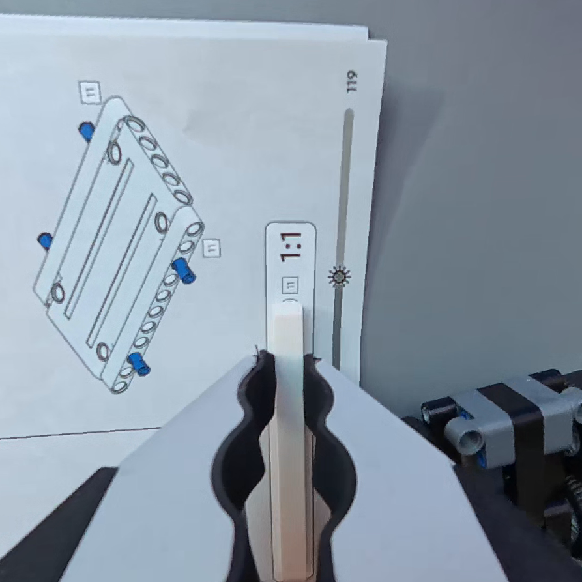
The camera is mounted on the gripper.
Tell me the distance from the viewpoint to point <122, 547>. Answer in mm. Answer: Point <122, 547> sits about 72 mm away.
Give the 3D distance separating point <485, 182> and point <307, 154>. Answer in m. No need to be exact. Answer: About 0.05 m apart.
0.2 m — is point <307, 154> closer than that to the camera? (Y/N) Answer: Y
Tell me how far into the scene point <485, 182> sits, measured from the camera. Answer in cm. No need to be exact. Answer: Approximately 16 cm.
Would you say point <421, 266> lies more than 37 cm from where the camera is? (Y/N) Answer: N
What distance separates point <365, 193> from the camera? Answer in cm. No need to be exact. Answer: Looks like 15 cm.
